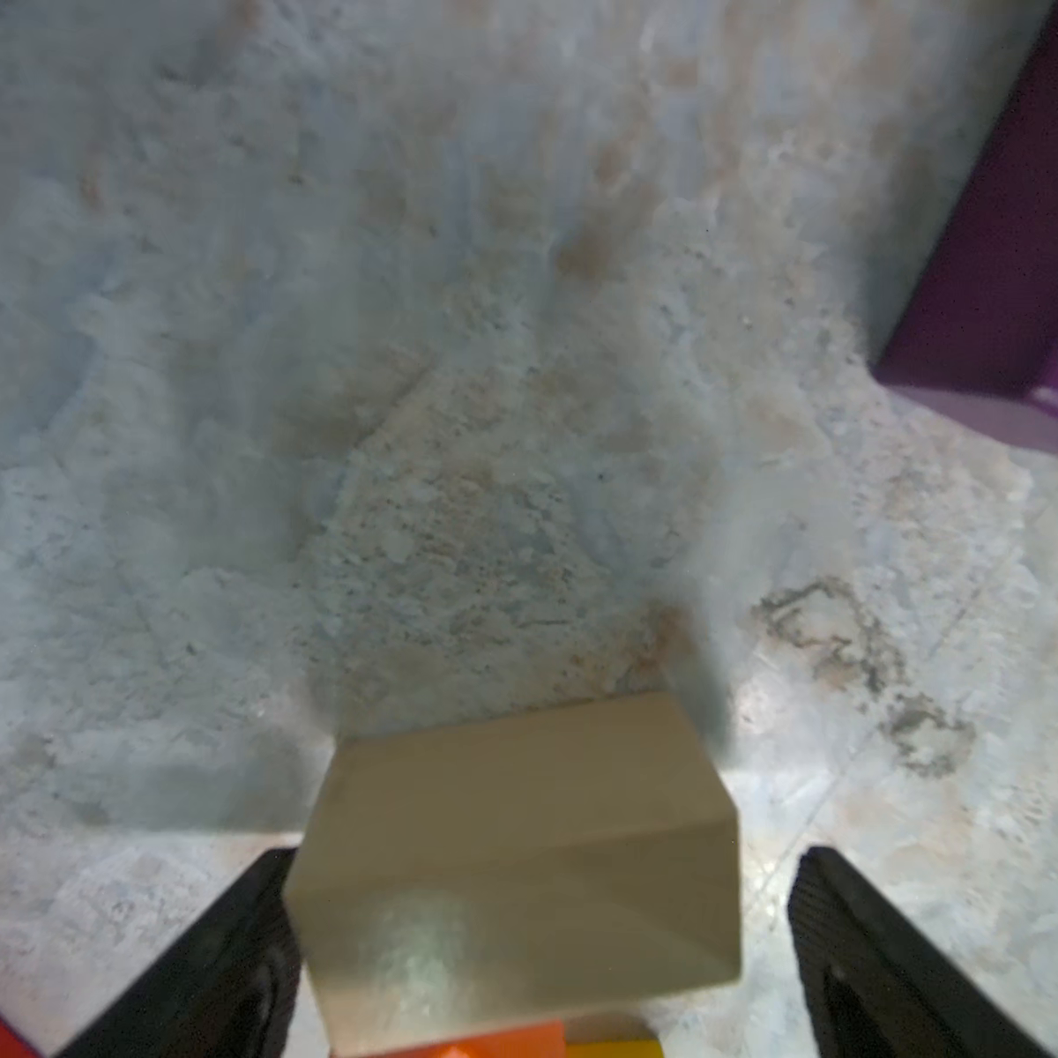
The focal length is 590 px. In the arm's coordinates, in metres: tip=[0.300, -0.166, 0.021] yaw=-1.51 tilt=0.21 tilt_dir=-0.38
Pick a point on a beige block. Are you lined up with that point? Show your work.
Beige block: pixel (525, 861)
Where the gripper would land: (544, 875)
Offset right in the image ≈ -0.004 m
Offset up in the image ≈ 0.017 m
Image right, in the arm's axes = (cos(yaw), sin(yaw)) = (cos(-1.51), sin(-1.51)) = (0.061, -0.998)
Image up, in the arm's axes = (-sin(yaw), cos(yaw)) = (0.998, 0.061)
Move = offset right * image right + offset up * image up = -0.004 * (0.061, -0.998) + 0.017 * (0.998, 0.061) = (0.017, 0.005) m
New position = tip + move = (0.300, -0.166) + (0.017, 0.005) = (0.317, -0.161) m
Length of the move = sqrt(0.017^2 + 0.005^2) = 0.018 m
Lined up (within 0.02 m)? 0.018 < 0.02, so yes
